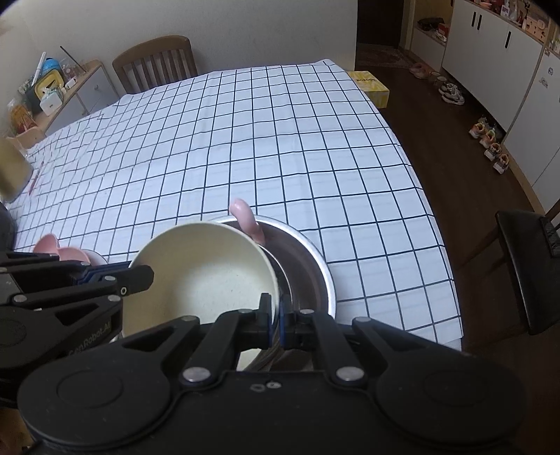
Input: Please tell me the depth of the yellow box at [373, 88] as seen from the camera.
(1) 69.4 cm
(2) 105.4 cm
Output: 2
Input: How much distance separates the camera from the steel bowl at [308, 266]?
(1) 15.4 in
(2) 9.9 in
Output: 2
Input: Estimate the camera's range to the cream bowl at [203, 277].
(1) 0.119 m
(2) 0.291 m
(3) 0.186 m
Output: 3
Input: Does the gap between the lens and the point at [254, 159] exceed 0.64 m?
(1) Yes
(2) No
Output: 2
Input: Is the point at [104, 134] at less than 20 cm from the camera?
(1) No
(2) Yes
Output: 1
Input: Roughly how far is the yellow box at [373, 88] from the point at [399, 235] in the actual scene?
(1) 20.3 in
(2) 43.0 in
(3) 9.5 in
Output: 2
